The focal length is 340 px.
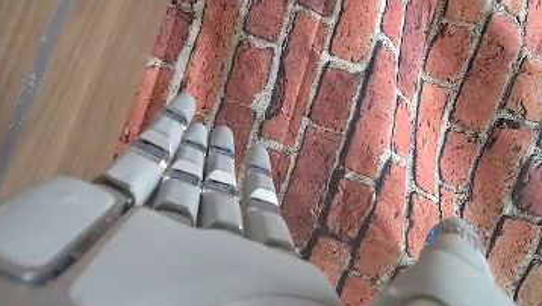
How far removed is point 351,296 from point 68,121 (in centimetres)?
49.2

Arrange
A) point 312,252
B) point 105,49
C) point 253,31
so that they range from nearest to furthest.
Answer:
point 105,49 → point 253,31 → point 312,252

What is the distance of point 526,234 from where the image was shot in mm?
617

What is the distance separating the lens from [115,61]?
0.371 m

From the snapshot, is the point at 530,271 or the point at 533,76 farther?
the point at 530,271

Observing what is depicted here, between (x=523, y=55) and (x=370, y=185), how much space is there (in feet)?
1.092

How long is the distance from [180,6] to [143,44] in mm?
123

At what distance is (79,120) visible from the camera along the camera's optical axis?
0.324m

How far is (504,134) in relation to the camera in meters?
0.597

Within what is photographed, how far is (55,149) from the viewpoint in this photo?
0.958ft

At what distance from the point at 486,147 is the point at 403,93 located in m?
0.181

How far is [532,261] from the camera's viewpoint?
2.053ft

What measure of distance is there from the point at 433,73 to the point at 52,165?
0.600 m

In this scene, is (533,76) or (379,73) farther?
(533,76)

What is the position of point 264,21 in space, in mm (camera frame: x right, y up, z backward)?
(-12, 190, -524)

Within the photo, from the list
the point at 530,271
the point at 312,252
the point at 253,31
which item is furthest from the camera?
the point at 530,271

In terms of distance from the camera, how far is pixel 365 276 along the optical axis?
1.867 ft

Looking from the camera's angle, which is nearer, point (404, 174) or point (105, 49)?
point (105, 49)

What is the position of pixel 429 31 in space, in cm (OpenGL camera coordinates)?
(27.9, 20.1, -60.9)

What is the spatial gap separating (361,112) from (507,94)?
0.271 meters

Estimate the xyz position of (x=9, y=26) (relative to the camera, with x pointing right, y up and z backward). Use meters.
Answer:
(-0.153, 0.068, -0.189)

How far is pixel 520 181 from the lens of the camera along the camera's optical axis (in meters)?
0.603

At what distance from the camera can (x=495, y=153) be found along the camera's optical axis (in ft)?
1.986
